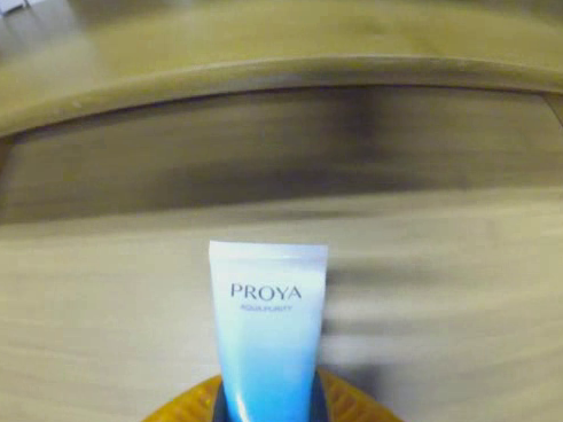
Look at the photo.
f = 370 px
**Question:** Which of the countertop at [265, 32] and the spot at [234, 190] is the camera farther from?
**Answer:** The spot at [234, 190]

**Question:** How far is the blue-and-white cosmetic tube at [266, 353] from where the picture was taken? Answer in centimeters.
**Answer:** 11.7 centimeters

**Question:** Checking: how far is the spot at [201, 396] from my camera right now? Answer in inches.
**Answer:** 4.5 inches

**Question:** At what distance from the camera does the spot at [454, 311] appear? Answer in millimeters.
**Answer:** 171 millimeters

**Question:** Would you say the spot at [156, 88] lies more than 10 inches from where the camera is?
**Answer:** No

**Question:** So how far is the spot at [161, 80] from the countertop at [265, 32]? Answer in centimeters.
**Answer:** 4.3 centimeters

